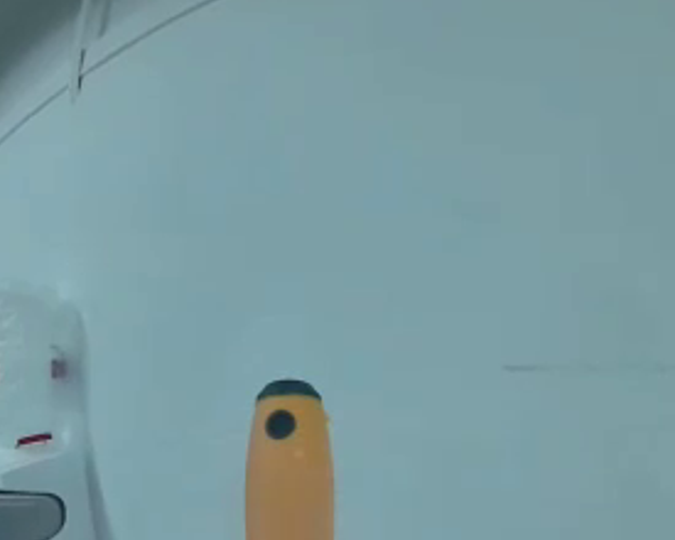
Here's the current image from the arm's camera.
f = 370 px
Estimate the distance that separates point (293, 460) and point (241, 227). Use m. 0.80 metres
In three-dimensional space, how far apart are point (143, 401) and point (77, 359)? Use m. 0.31 metres
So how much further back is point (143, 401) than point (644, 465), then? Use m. 0.33 metres
